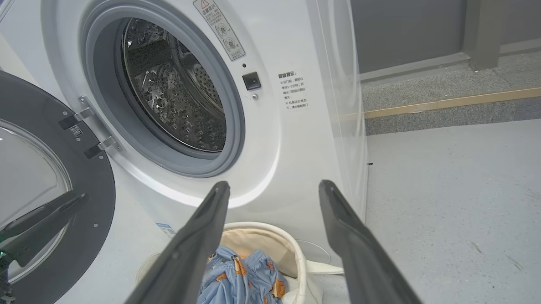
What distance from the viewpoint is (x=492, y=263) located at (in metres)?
0.444

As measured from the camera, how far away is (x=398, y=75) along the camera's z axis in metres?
1.012

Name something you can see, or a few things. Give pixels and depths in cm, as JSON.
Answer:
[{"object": "door", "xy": [100, 197], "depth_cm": 49.3}]

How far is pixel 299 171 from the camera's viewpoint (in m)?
0.360

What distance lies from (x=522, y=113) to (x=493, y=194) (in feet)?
1.328

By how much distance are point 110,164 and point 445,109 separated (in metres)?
1.077

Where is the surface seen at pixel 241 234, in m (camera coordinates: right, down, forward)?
(-0.065, 0.182, 0.490)

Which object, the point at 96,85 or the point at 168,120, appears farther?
the point at 168,120

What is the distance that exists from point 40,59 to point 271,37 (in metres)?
0.478

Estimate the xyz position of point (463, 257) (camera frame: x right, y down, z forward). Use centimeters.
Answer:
(42.7, 23.4, 47.2)

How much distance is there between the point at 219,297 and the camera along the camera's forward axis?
350mm

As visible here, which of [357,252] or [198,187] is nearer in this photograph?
[357,252]

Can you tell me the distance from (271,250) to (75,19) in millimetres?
545

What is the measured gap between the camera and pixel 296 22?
0.236 metres

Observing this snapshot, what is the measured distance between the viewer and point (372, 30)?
0.977 m

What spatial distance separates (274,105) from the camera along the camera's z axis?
1.052ft

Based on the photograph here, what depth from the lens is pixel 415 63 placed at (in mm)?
1000
